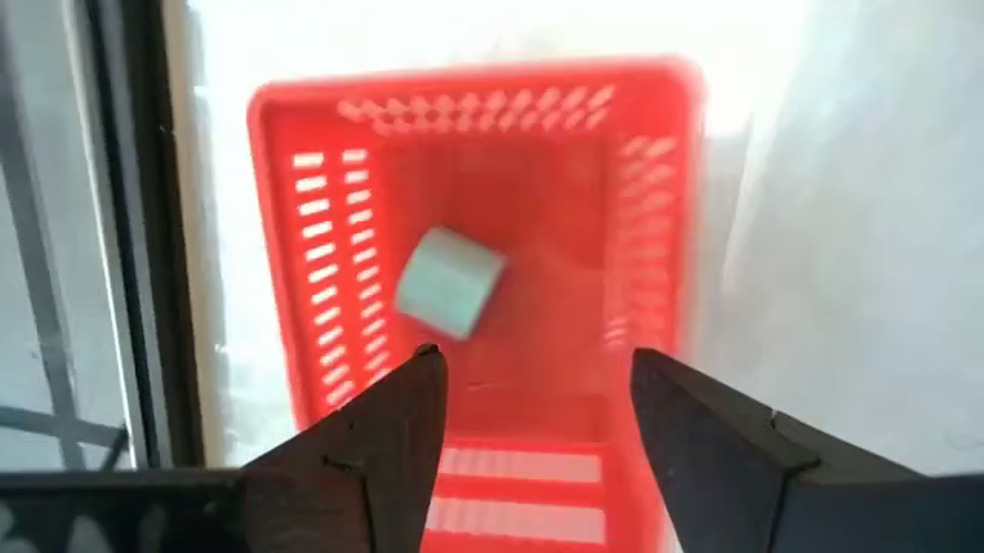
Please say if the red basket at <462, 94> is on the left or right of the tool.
left
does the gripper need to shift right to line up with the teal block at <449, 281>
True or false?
false
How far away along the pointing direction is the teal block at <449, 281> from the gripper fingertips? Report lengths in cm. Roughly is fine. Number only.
7
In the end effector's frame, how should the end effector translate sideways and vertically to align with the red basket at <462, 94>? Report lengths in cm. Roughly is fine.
2 to the left, then 6 up
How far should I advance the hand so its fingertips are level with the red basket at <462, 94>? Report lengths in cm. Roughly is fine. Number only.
4
